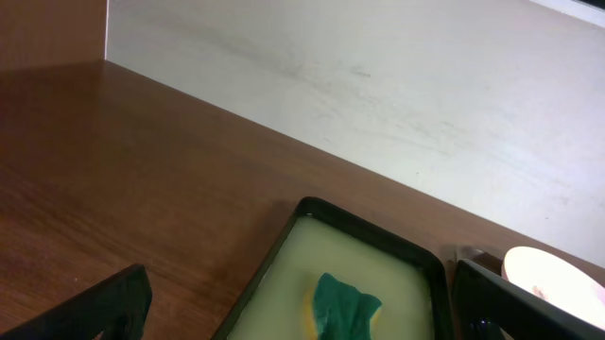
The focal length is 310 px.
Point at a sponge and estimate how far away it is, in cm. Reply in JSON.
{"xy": [341, 310], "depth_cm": 29.5}
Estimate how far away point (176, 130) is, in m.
0.50
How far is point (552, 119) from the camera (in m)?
0.53
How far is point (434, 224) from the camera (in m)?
0.52
